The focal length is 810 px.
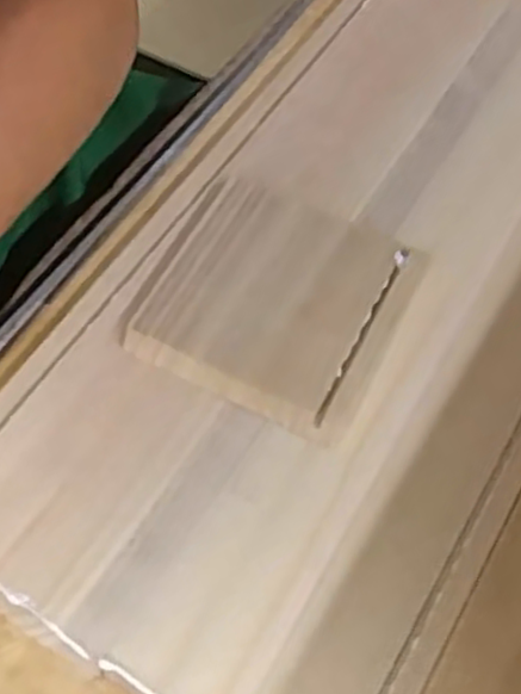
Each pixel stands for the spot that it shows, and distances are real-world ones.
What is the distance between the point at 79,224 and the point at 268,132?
0.101 metres

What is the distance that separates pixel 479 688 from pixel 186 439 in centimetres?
13.6

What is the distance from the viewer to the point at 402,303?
13.15 inches

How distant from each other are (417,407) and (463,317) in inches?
1.83

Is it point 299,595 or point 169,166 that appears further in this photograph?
point 169,166

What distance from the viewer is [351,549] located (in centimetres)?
29.5

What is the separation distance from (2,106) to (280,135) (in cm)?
13.4

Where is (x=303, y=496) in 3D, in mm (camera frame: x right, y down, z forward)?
(16, 55, 304)

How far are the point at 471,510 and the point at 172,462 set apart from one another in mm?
113

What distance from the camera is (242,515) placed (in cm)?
30.1

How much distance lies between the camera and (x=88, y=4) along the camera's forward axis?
313mm

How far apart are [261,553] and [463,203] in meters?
0.182

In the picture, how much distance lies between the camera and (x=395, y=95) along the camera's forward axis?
1.302ft

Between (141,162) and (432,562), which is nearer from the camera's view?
(432,562)

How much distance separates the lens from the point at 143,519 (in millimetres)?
300

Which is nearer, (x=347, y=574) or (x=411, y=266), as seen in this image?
(x=347, y=574)

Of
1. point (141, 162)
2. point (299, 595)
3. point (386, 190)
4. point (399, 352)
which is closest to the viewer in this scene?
point (299, 595)

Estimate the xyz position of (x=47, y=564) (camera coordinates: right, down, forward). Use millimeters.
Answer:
(-75, 76, 295)

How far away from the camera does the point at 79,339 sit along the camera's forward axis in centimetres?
33.6

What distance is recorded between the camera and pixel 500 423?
12.40 inches

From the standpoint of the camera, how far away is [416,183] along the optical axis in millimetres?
371

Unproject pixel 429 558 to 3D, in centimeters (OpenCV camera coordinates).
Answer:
(6.0, 7.5, 29.1)

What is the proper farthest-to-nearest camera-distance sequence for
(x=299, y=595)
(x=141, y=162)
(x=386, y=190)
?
(x=141, y=162)
(x=386, y=190)
(x=299, y=595)
